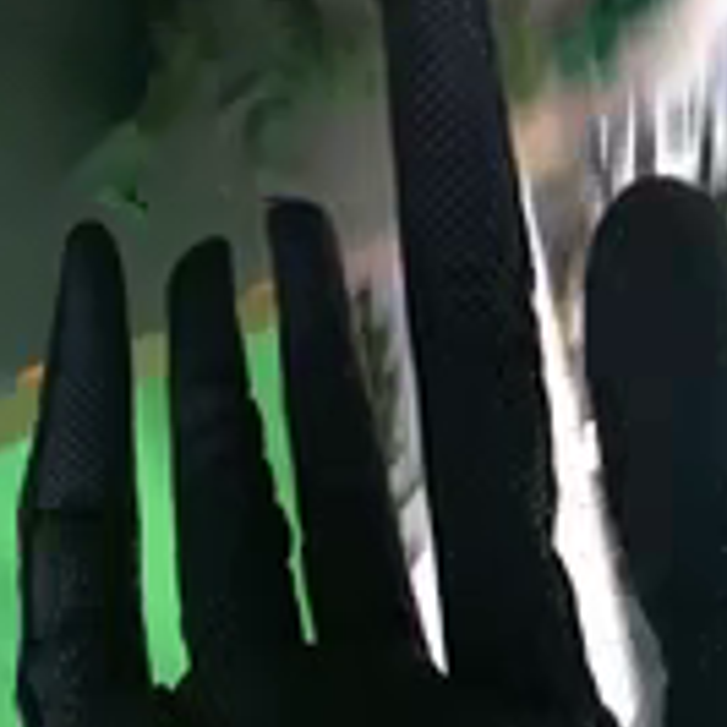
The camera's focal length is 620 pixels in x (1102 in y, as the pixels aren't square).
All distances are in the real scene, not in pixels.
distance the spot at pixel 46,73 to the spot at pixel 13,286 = 10.4 cm
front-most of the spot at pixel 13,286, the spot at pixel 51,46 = the spot at pixel 51,46
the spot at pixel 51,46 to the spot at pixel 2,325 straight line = 14.4 cm
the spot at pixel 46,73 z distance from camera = 14.0 cm
